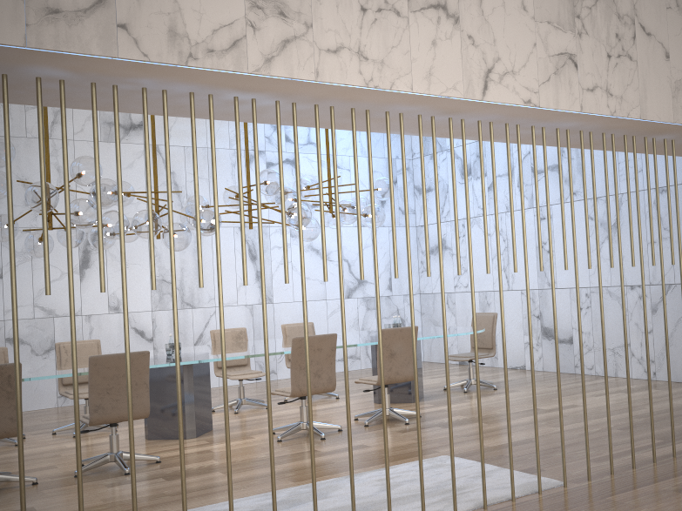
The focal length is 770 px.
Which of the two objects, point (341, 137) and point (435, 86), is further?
point (341, 137)

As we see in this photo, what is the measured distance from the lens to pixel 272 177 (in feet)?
26.3

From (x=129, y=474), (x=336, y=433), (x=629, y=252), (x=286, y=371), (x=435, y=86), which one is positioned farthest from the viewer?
(x=286, y=371)

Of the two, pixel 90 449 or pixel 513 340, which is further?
pixel 513 340

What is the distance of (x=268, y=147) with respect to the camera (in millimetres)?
12800

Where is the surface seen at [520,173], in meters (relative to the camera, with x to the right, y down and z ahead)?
(1.19, -0.54, 5.10)

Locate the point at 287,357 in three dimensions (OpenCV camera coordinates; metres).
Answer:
(-0.70, 1.35, 10.29)

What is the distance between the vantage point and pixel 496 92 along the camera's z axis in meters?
4.66

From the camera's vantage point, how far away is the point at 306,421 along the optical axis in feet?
25.0

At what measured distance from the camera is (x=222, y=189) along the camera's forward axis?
12.3m

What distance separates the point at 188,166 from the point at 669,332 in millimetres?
7355

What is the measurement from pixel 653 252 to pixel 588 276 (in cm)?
520

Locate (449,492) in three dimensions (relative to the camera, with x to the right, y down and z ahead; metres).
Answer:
(0.73, 1.59, 5.14)

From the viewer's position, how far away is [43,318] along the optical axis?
35.6 feet

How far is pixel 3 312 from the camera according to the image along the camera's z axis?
10583 mm

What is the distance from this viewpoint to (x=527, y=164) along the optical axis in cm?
1180

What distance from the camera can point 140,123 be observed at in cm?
1172

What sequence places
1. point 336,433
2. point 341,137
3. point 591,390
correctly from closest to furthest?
point 336,433 → point 591,390 → point 341,137

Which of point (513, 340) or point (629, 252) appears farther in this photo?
point (513, 340)

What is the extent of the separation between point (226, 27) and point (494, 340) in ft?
23.7

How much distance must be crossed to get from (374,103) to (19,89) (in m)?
1.89

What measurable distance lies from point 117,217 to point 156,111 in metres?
3.10

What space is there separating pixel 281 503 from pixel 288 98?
2643mm
